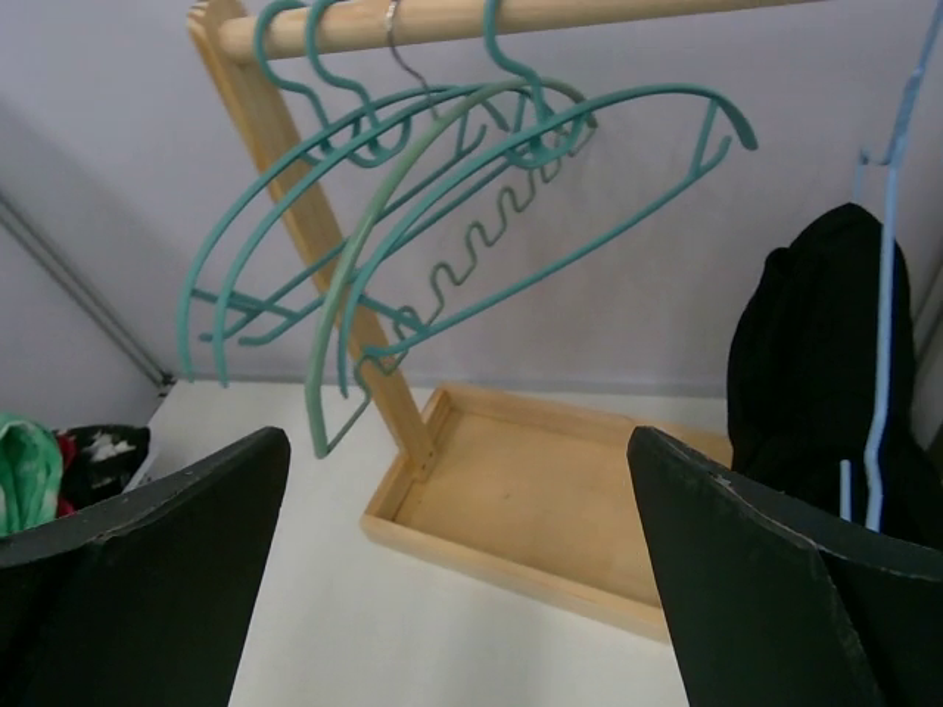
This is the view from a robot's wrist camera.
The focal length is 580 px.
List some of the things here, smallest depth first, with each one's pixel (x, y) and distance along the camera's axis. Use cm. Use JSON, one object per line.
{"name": "black cloth", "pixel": [802, 357], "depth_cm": 37.0}
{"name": "green cloth", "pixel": [31, 466], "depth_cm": 68.0}
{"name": "wooden clothes rack", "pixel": [529, 497], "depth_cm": 72.6}
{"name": "black and red cloth", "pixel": [99, 461], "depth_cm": 73.5}

